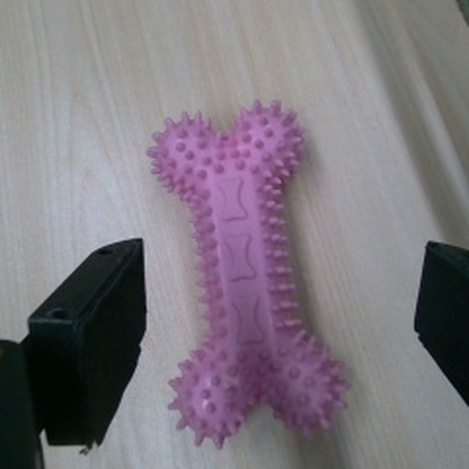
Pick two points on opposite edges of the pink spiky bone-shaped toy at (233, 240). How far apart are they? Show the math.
Actual size: about 9.2 cm
Opposite edges: (216, 132), (259, 401)
Size in pixels = sqrt((259 - 216)^2 + (401 - 132)^2) = 272 px
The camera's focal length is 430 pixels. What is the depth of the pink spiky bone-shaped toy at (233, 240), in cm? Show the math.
Depth = focal length * actual size / size in pixels = 430 * 9.2 / 272 = 14.5 cm
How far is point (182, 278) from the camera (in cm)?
17.0
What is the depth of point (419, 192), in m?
0.170
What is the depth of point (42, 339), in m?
0.067
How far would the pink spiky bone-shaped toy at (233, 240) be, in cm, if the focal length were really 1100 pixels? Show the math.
Depth = focal length * actual size / size in pixels = 1100 * 9.2 / 272 = 37.2 cm
